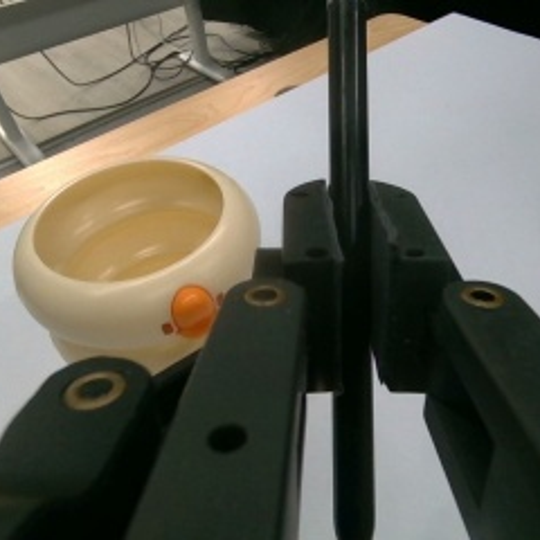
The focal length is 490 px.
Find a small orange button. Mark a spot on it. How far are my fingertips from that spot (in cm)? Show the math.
Where the fingertips would meet: pixel (338, 249), depth ≈ 10.8 cm
Small orange button: pixel (192, 304), depth ≈ 18.0 cm
Forward = object depth - fingertip depth = 18.0 - 10.8 = 7.2 cm
Right of the fingertips ≈ -5.1 cm
Down from the fingertips ≈ 1.7 cm
Distance = √(forward² + right² + down²) = √(7.2² + (-5.1)² + 1.7²) = 9.0 cm
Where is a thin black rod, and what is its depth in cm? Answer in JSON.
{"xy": [352, 415], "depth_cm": 10.1}
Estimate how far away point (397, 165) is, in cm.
39.0
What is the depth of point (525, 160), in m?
0.389
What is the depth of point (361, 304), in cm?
10.4
